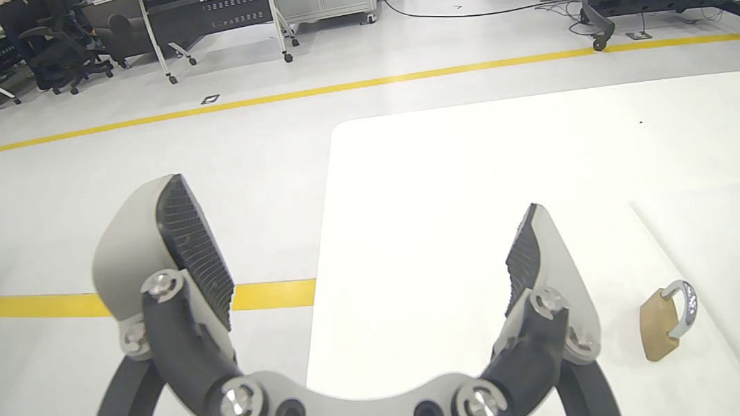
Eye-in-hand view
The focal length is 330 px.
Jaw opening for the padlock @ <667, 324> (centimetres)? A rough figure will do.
~3 centimetres

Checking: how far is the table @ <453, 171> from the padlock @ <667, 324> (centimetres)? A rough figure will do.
~25 centimetres

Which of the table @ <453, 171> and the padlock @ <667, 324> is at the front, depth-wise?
the padlock

